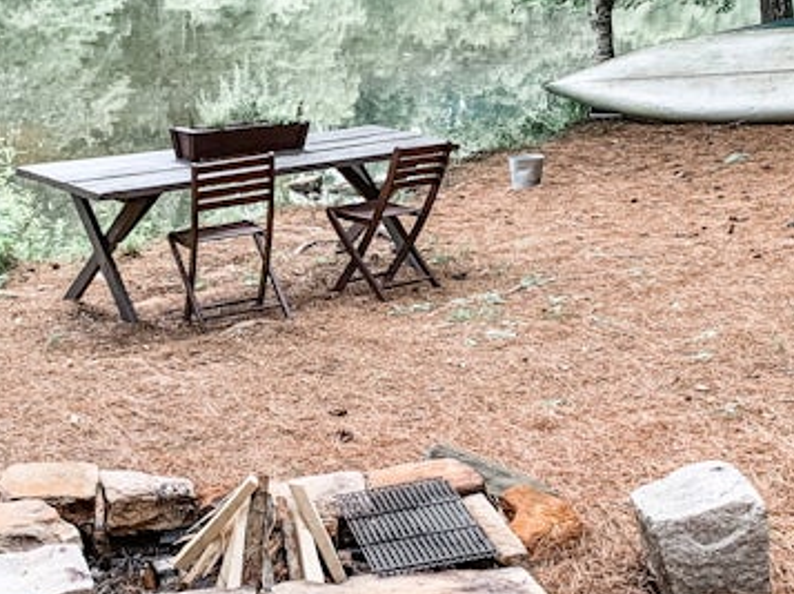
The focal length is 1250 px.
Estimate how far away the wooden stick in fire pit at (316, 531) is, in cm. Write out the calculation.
Edges: (291, 481), (338, 583)
Physical size ≈ 25.6 cm
Apparent size = √((338 - 291)² + (583 - 481)²) = 112 px
Depth = focal length × physical size / apparent size = 1250 × 25.6 / 112 = 285.7 cm
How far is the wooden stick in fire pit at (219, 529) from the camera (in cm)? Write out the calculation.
Edges: (260, 479), (177, 577)
Physical size ≈ 29.3 cm
Apparent size = √((260 - 177)² + (577 - 479)²) = 128 px
Depth = focal length × physical size / apparent size = 1250 × 29.3 / 128 = 286.1 cm
